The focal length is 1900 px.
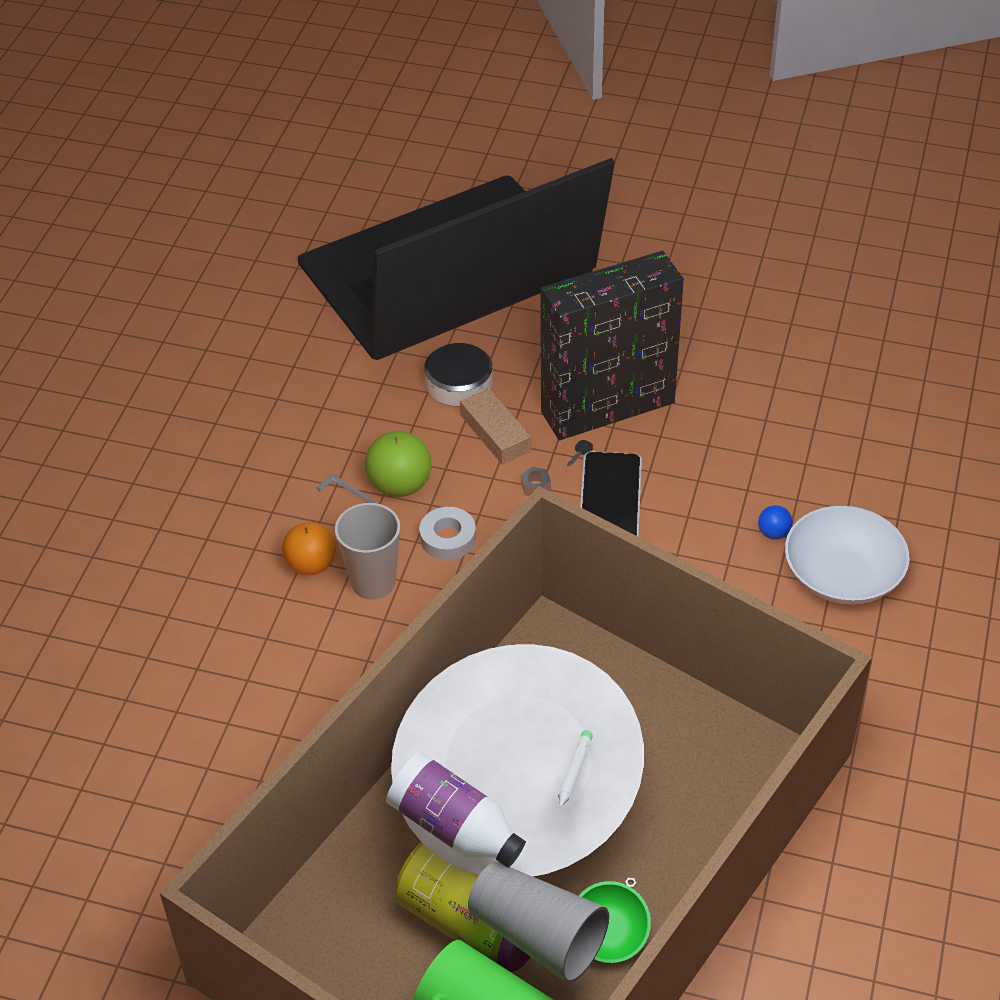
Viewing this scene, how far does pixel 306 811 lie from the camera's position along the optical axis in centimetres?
187.0

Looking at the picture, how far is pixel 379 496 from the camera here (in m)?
2.25

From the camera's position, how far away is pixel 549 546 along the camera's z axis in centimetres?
207.1

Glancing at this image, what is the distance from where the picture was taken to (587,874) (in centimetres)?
190.6

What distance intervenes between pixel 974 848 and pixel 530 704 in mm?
473

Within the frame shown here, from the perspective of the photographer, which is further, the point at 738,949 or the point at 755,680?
the point at 755,680

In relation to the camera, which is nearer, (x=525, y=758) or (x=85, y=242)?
(x=525, y=758)

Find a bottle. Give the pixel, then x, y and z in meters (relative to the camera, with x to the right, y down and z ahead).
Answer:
[453, 811], at (-0.043, 0.288, 1.756)

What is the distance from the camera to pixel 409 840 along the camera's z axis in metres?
1.94

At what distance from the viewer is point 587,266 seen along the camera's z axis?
2.49 metres

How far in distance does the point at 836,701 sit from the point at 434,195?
1.08 m

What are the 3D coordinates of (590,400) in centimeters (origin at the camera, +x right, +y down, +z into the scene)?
(10.9, -11.9, 227.7)

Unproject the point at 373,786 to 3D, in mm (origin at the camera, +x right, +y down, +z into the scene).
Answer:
(-132, 299, 1980)

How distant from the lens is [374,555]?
2077mm

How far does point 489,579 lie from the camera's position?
78.71 inches

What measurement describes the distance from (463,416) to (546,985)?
765 millimetres

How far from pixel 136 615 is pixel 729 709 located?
0.67 m

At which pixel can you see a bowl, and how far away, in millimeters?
(846,554), 2175 millimeters

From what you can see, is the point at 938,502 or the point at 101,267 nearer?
the point at 938,502
